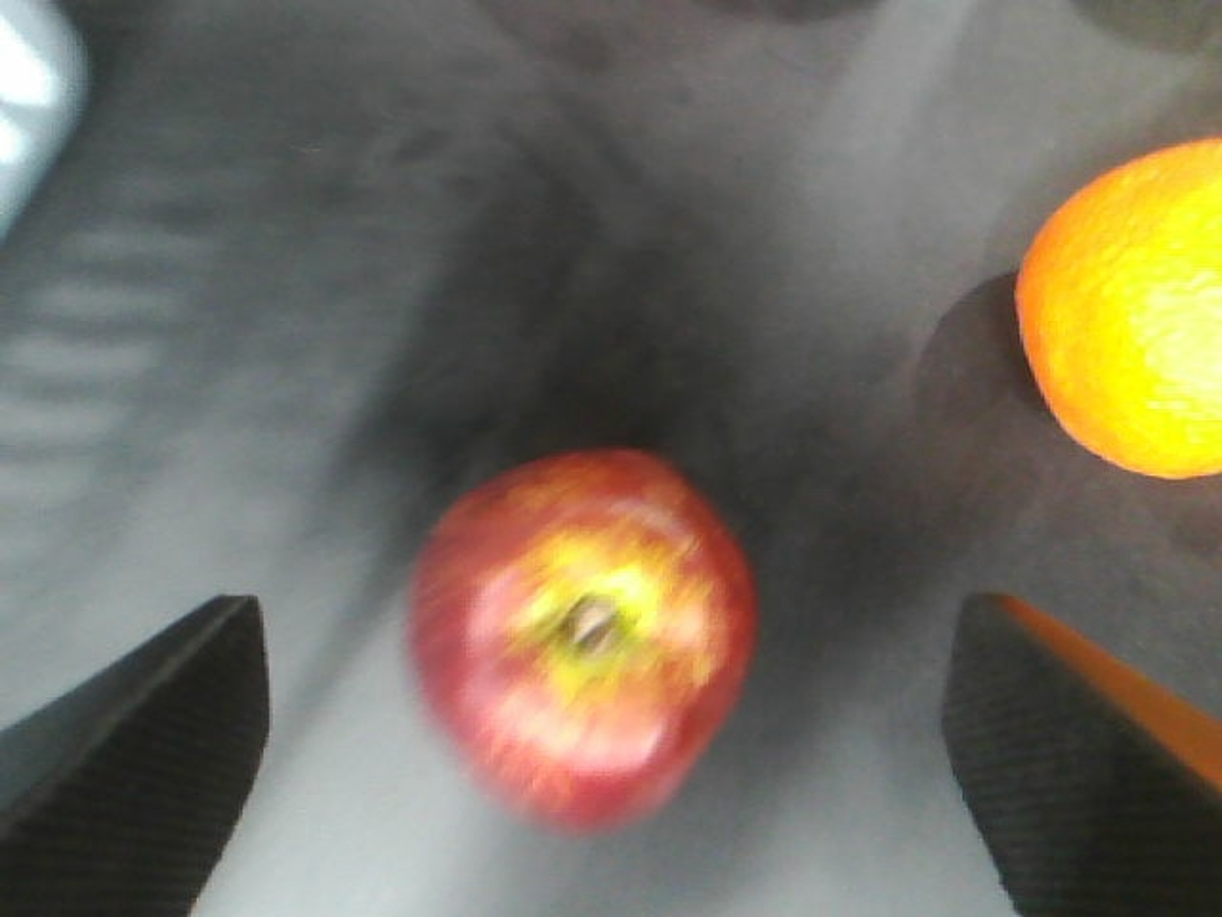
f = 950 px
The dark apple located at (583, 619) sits 7 inches from the camera.
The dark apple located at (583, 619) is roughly 3 inches across.
